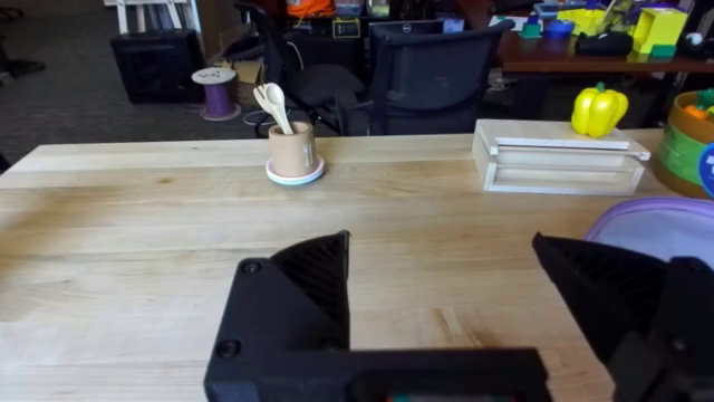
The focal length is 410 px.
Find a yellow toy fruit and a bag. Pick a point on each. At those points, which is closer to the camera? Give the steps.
Yellow toy fruit: pixel (600, 105), depth ≈ 50.1 cm
Bag: pixel (661, 227), depth ≈ 34.1 cm
Comparison: 34.1 < 50.1
Closer to the camera: bag
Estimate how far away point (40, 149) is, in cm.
59.8
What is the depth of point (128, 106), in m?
2.73
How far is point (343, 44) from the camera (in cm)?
229.6
